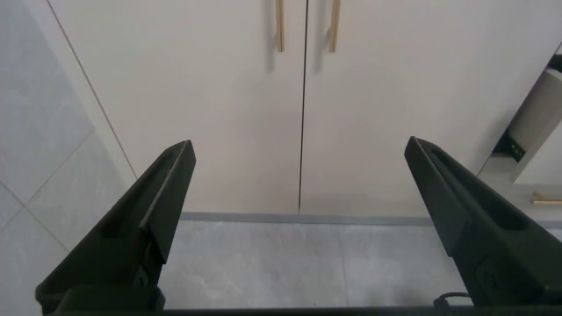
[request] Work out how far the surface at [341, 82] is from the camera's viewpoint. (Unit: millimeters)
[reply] approx. 492mm
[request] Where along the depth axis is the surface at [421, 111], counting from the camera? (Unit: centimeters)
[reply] approx. 52.5cm
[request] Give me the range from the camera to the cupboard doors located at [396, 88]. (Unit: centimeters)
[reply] approx. 49.5cm
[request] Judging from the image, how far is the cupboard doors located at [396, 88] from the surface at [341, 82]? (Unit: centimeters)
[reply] approx. 9.8cm
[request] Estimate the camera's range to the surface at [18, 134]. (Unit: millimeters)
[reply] approx. 431mm
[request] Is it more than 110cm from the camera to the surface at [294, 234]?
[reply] no
